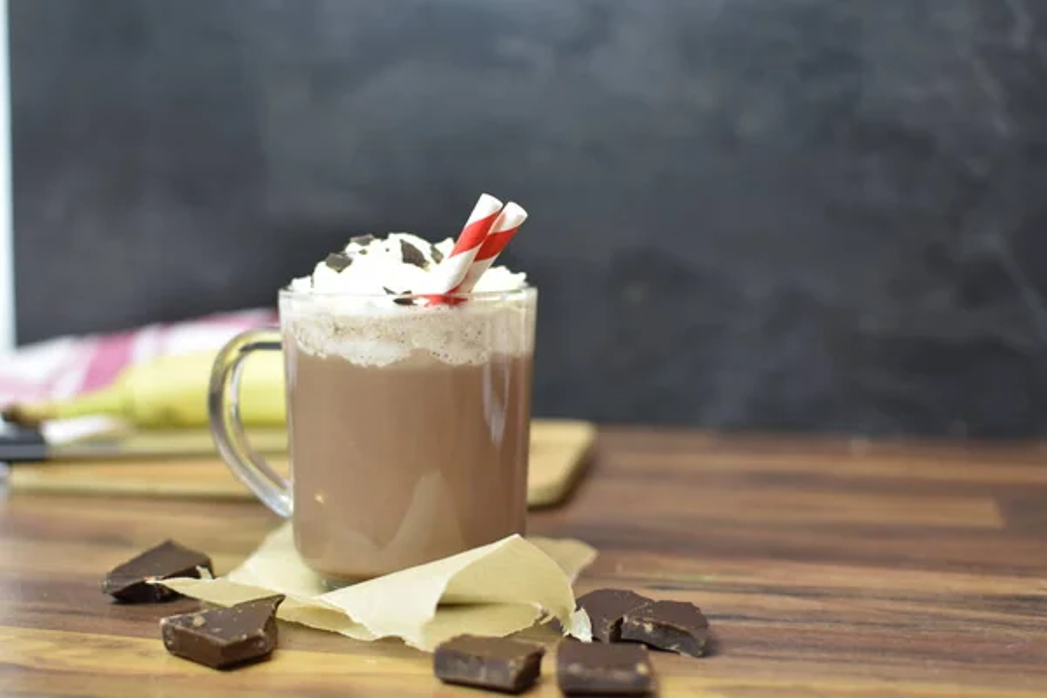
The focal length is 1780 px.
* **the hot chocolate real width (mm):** 78
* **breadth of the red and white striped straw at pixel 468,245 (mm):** 8
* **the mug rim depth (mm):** 564
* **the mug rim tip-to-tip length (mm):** 86
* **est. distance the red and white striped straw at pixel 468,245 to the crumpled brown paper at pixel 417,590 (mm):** 109
